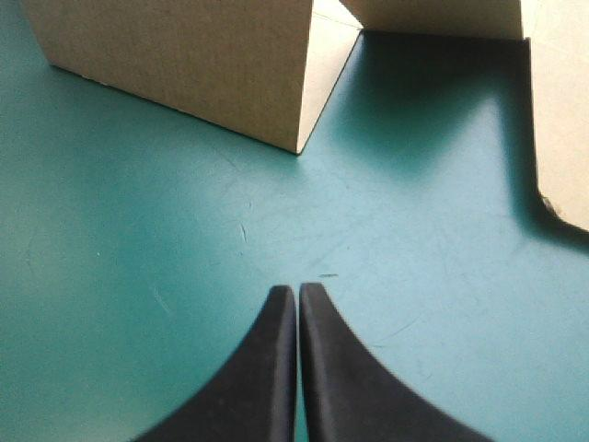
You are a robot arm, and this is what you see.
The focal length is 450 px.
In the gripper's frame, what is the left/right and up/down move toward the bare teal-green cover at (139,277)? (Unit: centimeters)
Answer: The gripper should go 8.1 centimetres left and 5.3 centimetres down.
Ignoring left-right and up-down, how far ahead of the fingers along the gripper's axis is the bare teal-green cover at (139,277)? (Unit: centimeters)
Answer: 11.1 centimetres more.
